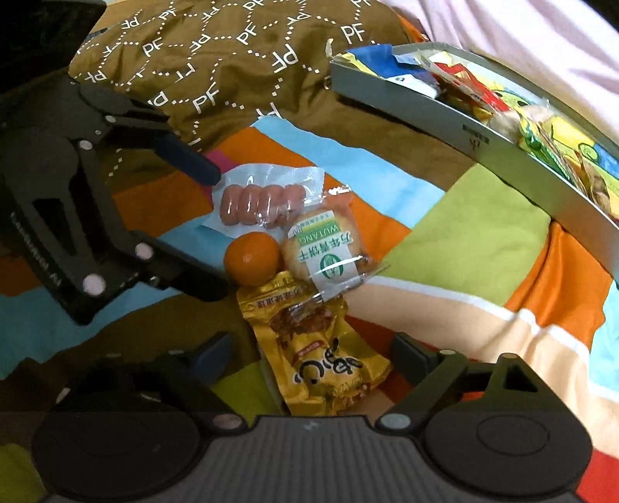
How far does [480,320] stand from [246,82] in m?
0.304

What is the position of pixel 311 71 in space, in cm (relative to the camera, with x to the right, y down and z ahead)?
(0.0, -22.4, 26.9)

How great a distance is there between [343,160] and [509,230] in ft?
0.446

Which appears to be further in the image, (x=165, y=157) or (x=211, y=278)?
(x=165, y=157)

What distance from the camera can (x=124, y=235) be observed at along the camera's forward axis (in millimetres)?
88

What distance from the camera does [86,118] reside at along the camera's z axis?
0.100 m

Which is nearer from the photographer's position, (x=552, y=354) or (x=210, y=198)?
(x=552, y=354)

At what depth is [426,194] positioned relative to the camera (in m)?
0.185

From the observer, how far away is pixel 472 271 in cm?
15.6

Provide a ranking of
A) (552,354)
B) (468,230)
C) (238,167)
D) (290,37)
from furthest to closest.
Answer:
(290,37) → (238,167) → (468,230) → (552,354)

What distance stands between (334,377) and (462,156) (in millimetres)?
187

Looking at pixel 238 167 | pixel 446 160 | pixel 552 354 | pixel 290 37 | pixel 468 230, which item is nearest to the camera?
pixel 552 354

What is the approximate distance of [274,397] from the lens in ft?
0.442

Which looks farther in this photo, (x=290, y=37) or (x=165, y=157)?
(x=290, y=37)

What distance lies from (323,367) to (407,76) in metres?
0.241

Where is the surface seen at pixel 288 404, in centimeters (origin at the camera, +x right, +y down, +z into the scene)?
(-1.1, 6.4, 12.6)

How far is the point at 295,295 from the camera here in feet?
0.572

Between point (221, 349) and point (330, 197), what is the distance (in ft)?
0.410

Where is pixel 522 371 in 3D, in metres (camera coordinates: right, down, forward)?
(0.067, 0.033, 0.070)

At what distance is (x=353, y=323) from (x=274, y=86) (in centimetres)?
25.7

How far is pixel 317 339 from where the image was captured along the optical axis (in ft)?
0.496

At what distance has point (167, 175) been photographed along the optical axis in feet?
0.784

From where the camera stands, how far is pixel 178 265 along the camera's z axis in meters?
0.109
